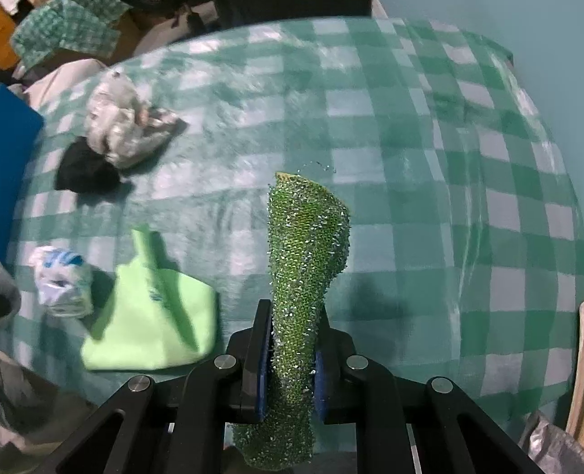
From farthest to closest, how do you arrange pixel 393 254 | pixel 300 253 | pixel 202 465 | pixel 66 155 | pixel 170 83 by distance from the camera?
pixel 170 83 → pixel 66 155 → pixel 393 254 → pixel 300 253 → pixel 202 465

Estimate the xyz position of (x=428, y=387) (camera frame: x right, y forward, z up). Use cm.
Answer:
(3.7, 6.1, -4.0)

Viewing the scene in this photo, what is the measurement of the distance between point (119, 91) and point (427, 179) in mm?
265

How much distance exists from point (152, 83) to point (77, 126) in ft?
0.39

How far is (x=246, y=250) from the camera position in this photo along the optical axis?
0.18 meters

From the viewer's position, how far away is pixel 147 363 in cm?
15.8

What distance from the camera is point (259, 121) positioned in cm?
21.0

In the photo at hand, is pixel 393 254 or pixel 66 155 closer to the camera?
pixel 393 254

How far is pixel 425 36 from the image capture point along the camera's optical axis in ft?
0.71

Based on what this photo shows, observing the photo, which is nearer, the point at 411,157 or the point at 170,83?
the point at 411,157

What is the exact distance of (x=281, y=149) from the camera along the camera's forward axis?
200mm

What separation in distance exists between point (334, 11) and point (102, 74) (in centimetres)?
88.1

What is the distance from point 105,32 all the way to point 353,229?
1756mm

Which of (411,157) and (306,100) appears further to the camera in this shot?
(306,100)

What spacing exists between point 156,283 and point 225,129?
0.432ft

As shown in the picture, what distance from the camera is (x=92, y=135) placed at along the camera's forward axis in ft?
0.62

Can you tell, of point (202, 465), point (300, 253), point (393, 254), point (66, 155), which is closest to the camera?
point (202, 465)

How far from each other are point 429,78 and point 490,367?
0.24 meters

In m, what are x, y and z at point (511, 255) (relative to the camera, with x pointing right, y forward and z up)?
(0.157, 0.155, -0.013)

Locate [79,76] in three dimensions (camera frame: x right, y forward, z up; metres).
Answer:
(-0.897, 0.780, 0.687)

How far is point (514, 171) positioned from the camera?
170 mm

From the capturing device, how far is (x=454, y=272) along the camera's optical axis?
0.525 ft

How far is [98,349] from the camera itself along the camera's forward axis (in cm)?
17.3
